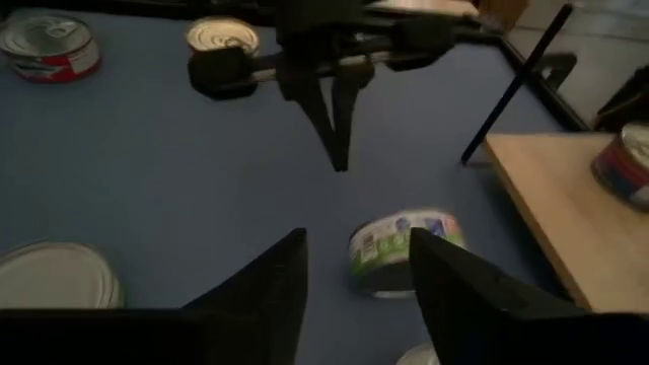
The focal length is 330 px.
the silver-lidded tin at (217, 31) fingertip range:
0.376 meters.
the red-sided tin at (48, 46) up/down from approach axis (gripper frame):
Up: 0.070 meters.
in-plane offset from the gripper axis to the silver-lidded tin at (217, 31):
Left: 0.144 meters, up: 0.088 meters.
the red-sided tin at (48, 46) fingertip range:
0.409 meters.
